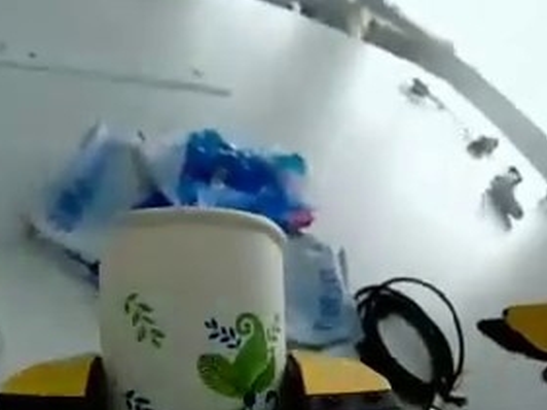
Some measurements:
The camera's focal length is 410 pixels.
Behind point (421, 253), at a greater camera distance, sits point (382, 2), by 2.193 m.
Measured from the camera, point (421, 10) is 2.423 m away.
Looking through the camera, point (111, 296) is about 0.095 m away.
